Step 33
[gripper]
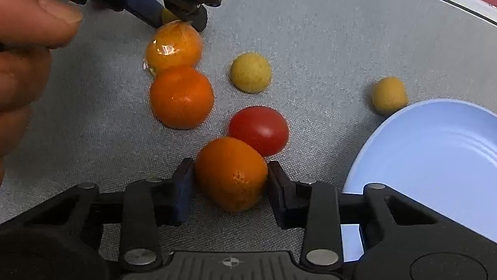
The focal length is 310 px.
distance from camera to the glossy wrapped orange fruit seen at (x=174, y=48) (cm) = 19
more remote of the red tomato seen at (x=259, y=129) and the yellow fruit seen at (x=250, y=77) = yellow fruit
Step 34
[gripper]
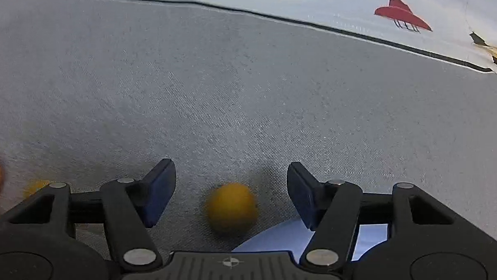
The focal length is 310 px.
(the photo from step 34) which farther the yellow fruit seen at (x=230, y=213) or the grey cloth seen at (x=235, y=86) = grey cloth
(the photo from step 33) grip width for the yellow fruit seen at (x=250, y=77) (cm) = 3
